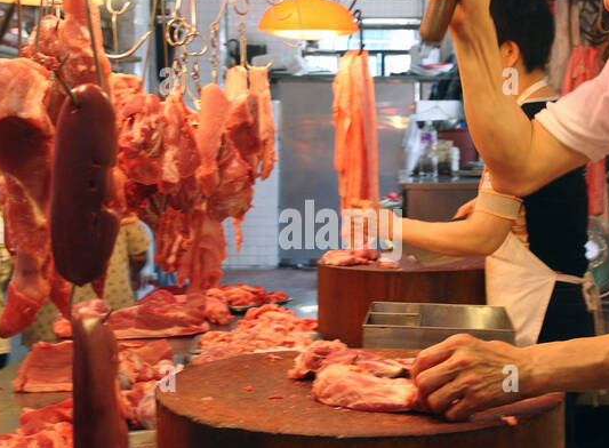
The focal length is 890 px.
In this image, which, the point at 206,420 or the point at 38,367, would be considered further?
the point at 38,367

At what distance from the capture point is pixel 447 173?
11177 millimetres

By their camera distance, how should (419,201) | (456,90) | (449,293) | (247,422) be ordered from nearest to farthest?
(247,422)
(449,293)
(419,201)
(456,90)

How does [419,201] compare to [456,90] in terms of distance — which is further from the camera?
[456,90]

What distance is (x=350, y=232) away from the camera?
4.55m

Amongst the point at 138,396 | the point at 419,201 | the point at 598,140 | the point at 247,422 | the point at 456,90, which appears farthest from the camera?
the point at 456,90

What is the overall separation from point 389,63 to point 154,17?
46.7 feet

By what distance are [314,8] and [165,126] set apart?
128 cm

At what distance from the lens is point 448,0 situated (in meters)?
2.36

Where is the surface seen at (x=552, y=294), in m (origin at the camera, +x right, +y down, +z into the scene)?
(1.15, 0.33, 4.06)

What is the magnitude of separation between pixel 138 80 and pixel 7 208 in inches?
56.0

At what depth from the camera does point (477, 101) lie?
256cm

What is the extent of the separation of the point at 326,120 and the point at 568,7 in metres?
7.11

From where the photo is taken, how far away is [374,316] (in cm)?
301

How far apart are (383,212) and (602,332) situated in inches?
52.6

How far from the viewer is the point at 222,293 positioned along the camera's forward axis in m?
5.75

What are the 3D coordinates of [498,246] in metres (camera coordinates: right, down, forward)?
(0.75, 0.09, 3.41)

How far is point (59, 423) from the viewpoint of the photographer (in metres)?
2.90

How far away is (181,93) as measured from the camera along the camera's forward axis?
422 centimetres

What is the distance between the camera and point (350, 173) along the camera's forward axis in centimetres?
541

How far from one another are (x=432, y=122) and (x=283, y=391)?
12114 millimetres

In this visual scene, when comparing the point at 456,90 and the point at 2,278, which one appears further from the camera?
the point at 456,90

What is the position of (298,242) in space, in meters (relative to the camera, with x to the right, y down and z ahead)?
(-0.08, 0.33, 14.90)
